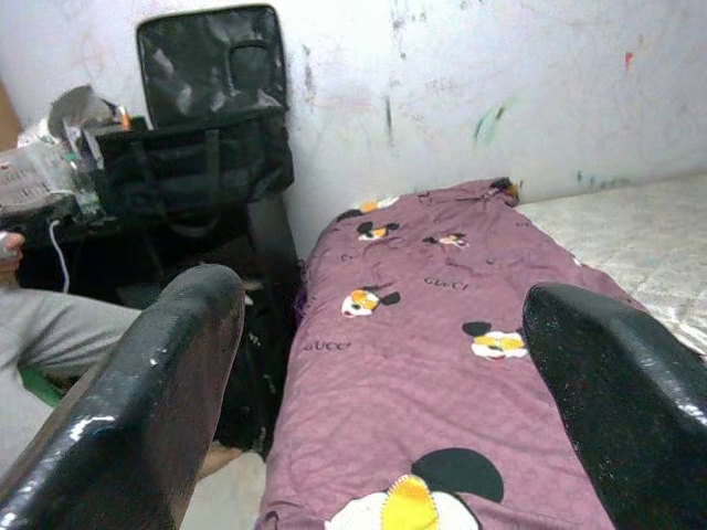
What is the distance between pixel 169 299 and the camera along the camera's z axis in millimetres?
78

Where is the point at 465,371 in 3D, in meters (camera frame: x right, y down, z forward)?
(0.163, 0.162, 0.678)

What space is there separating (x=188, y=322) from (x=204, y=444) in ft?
0.083

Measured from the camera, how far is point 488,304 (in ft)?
2.770

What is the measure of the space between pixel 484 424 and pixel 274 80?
1117 millimetres

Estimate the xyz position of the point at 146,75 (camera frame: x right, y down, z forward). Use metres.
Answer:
(-0.619, -0.555, 1.321)

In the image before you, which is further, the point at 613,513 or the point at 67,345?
the point at 67,345

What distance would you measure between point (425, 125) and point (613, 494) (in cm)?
138.2

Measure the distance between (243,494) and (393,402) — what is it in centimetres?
58.5

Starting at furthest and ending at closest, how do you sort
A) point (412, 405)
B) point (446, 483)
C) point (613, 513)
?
point (412, 405), point (446, 483), point (613, 513)

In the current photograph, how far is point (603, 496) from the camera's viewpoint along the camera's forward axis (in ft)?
0.247

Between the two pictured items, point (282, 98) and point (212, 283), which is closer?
point (212, 283)

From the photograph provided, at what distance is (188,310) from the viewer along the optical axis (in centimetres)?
7.4

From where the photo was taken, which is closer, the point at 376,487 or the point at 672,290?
the point at 376,487

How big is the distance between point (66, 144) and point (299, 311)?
0.786 metres

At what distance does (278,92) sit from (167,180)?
45.2 centimetres

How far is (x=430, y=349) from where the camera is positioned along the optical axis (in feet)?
2.457

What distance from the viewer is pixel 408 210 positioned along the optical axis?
1.350 m

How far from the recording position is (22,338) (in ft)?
2.571

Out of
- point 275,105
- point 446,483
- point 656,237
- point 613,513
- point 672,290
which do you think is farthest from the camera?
point 275,105

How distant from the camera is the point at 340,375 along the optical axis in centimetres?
73.5

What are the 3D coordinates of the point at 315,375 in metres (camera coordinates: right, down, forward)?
(-0.069, 0.187, 0.752)

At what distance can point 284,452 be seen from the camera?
1.987 feet
